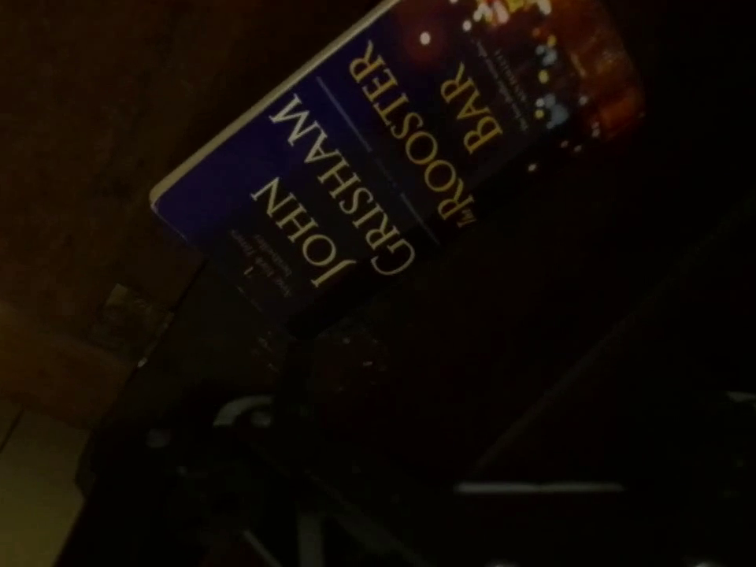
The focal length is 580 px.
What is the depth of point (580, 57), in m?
0.234
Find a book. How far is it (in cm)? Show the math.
Position in the image: (464, 87)
Edge pixels: (334, 42), (458, 233)
Apparent size = √((458 − 334)² + (233 − 42)²) = 228 px
Actual size ≈ 9.9 cm
Depth = focal length × actual size / apparent size = 580 × 9.9 / 228 = 25.2 cm
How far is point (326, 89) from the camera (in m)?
0.228
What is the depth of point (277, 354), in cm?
32.8
